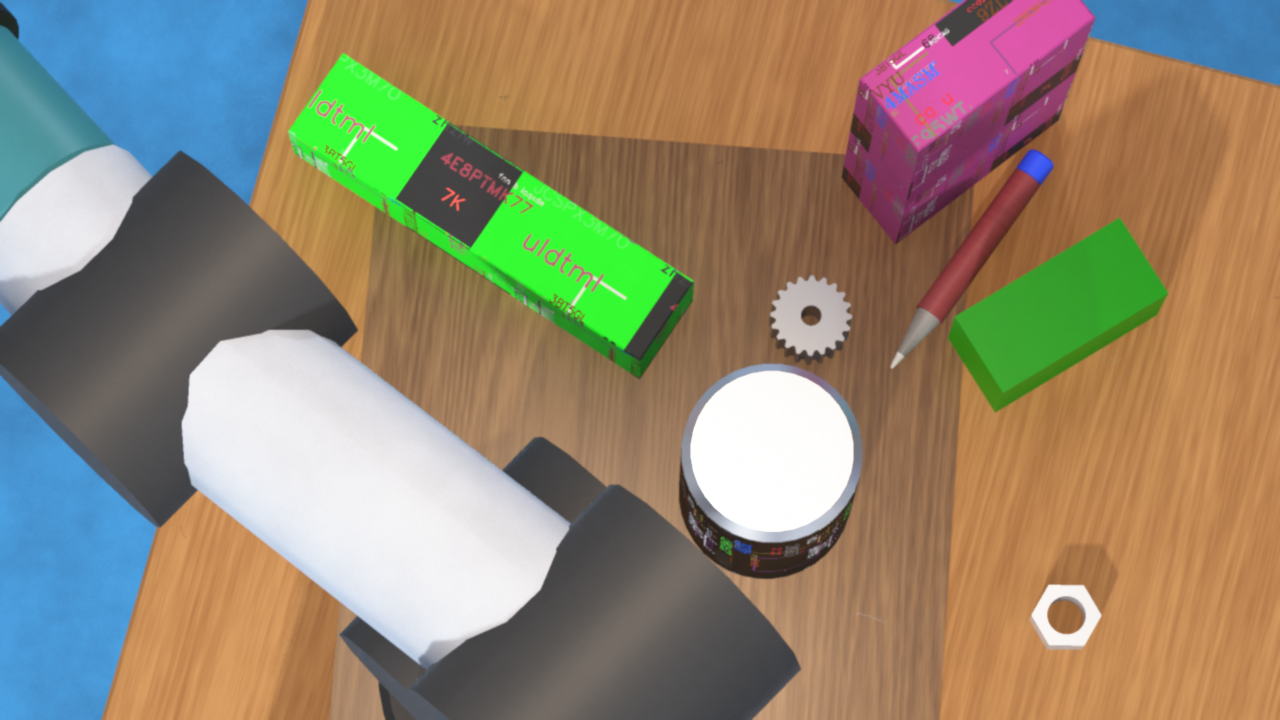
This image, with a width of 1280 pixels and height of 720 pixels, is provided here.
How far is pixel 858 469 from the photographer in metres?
2.022

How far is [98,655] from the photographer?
113.92 inches

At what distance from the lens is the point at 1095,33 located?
2966mm

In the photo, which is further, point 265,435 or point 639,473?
point 639,473

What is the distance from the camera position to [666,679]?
183.3 cm

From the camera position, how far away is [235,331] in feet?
6.238

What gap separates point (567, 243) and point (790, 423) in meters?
0.145

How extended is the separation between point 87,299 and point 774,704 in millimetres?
380

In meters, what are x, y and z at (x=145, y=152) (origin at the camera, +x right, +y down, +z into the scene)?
(-0.294, -0.123, 2.951)

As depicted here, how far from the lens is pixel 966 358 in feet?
6.978

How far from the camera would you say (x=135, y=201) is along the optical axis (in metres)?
1.928

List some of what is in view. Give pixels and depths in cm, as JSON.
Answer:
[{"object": "can", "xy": [769, 470], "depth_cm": 201.9}, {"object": "gear", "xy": [814, 305], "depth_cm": 212.3}]

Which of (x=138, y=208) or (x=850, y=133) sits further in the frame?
(x=850, y=133)

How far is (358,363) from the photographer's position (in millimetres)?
1922

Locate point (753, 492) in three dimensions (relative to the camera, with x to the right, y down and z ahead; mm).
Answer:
(46, 54, 2017)

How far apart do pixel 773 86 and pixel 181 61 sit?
34.09 inches

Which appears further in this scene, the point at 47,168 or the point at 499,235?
the point at 499,235

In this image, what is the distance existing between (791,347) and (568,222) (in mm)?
110
